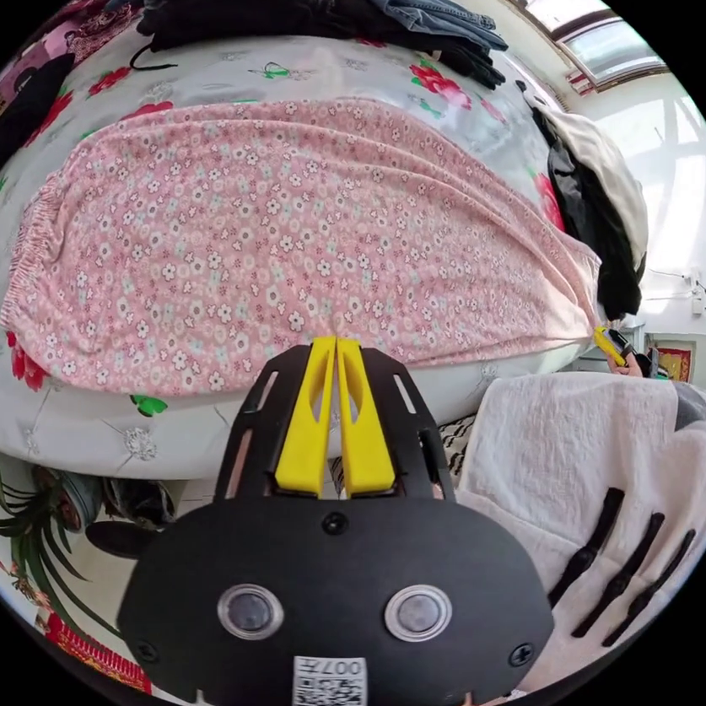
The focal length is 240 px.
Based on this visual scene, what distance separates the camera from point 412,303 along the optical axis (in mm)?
208

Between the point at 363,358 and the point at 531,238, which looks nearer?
the point at 363,358

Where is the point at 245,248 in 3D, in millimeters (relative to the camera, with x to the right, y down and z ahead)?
(-80, -78, 156)

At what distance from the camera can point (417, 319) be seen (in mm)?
209

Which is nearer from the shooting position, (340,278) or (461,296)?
(340,278)

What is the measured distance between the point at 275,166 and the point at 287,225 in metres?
0.065

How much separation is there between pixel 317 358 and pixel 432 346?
0.141 meters

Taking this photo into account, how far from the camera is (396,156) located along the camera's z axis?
0.201m

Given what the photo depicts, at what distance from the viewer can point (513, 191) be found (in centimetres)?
27.5

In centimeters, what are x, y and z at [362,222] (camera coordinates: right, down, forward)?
(0.9, -11.3, 18.7)

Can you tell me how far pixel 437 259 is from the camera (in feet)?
0.718

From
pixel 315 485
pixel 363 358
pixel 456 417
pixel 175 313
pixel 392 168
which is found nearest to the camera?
pixel 315 485

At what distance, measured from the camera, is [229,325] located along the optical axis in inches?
6.02

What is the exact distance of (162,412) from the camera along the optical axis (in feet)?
0.497

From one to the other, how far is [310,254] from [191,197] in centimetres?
11.3

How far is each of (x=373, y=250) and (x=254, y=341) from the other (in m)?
0.123

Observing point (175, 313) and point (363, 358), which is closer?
point (363, 358)

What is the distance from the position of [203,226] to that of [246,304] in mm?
75

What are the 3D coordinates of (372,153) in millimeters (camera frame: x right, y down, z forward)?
(23, -207, 194)

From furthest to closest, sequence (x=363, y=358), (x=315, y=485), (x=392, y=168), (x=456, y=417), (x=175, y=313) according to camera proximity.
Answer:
(x=456, y=417)
(x=392, y=168)
(x=175, y=313)
(x=363, y=358)
(x=315, y=485)

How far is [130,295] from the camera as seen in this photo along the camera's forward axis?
0.126 metres

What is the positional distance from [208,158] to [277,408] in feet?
0.719

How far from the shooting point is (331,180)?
0.602ft
